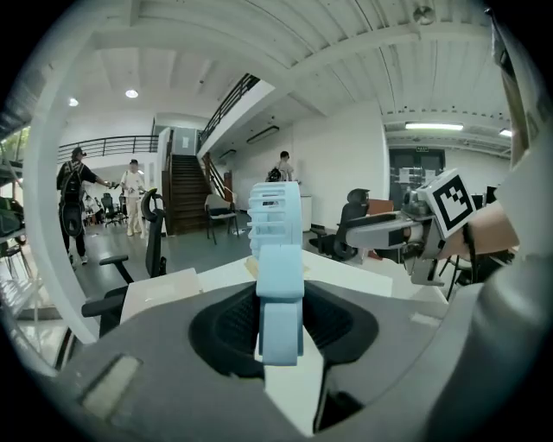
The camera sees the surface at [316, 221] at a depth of 2.77 m.
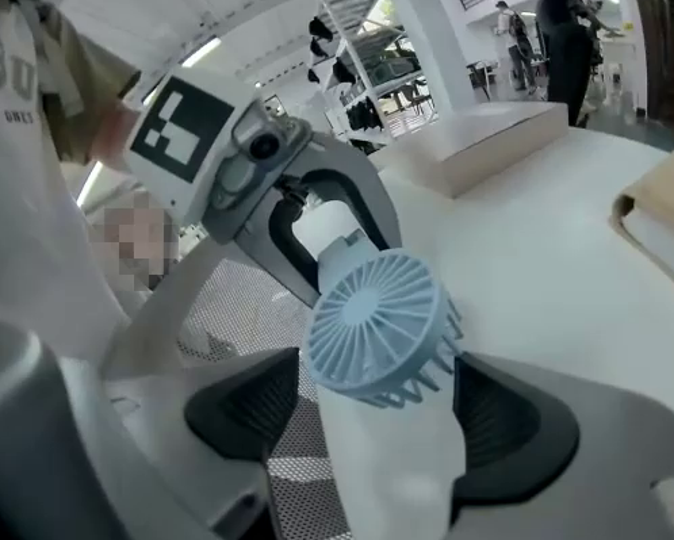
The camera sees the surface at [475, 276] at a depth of 0.16 m.
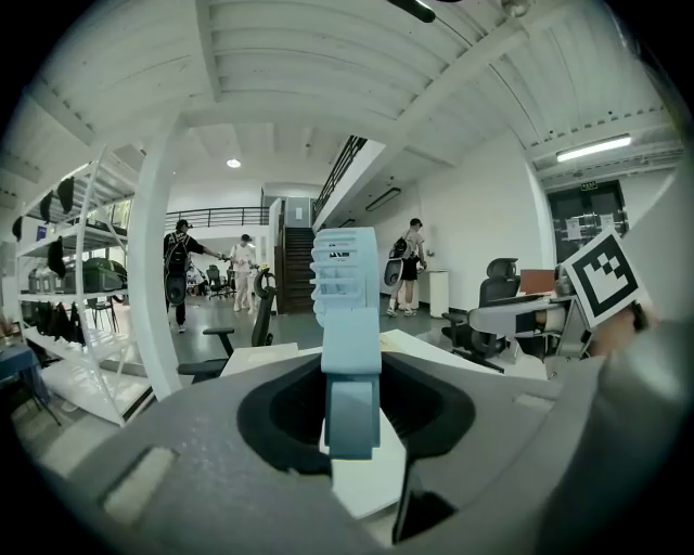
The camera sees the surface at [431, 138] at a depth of 1.72 m.
